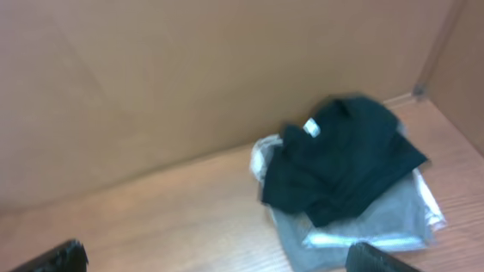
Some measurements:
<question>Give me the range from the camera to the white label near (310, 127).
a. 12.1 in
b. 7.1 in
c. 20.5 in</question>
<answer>c.</answer>
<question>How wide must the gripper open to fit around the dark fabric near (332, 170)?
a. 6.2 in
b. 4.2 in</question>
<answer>a.</answer>
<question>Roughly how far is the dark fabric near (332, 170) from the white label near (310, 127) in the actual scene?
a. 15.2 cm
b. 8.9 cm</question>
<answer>b.</answer>
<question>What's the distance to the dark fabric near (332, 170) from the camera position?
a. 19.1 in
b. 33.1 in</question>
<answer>a.</answer>
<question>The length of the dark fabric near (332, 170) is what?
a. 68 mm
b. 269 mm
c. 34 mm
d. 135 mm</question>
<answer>b.</answer>
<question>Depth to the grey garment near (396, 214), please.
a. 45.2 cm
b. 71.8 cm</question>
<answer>a.</answer>
